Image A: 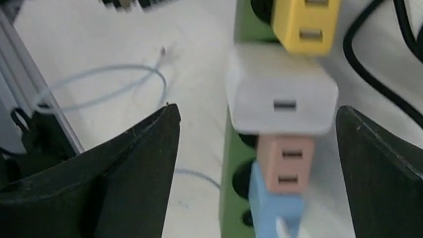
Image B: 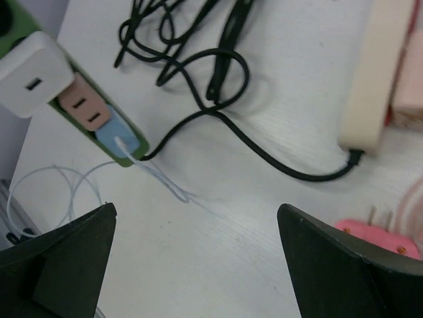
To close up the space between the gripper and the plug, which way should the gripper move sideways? left
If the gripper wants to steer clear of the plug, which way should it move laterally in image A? left
